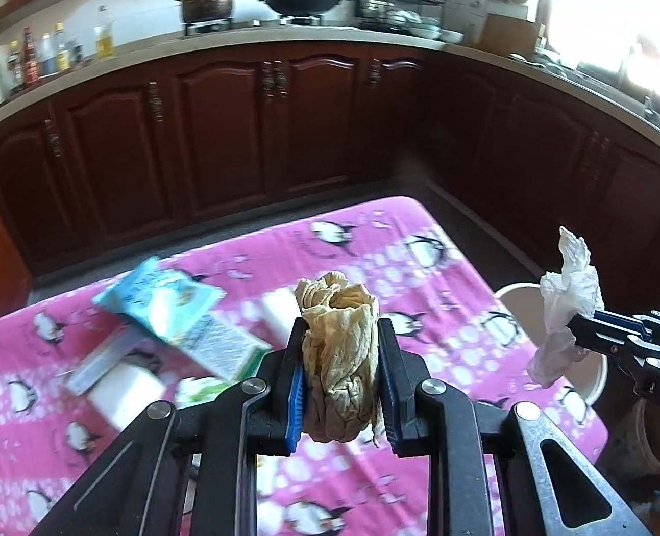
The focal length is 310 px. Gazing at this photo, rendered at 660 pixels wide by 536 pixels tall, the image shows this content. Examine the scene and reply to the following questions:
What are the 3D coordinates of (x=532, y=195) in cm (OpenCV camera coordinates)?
(80.3, -28.4, 104.2)

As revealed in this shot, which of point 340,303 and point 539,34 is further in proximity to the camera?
point 539,34

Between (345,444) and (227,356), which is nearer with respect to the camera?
(345,444)

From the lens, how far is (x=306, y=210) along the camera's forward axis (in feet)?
4.546

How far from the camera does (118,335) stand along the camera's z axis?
0.264m

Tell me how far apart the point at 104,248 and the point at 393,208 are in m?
1.169

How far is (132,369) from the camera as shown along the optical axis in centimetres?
23.0

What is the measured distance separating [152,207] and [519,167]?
145.4cm

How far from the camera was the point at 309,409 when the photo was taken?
97 millimetres

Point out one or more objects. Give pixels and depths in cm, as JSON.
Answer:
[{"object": "crumpled brown paper wad", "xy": [339, 354], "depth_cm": 9.6}]

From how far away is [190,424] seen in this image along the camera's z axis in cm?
7.0

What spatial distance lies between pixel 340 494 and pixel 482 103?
1397 mm

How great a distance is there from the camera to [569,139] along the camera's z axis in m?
0.797

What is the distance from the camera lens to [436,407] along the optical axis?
0.239ft

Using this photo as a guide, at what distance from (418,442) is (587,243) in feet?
3.996

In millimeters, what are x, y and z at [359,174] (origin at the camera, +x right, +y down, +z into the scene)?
(139, -444, 1441)

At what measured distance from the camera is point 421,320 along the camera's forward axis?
1.149ft
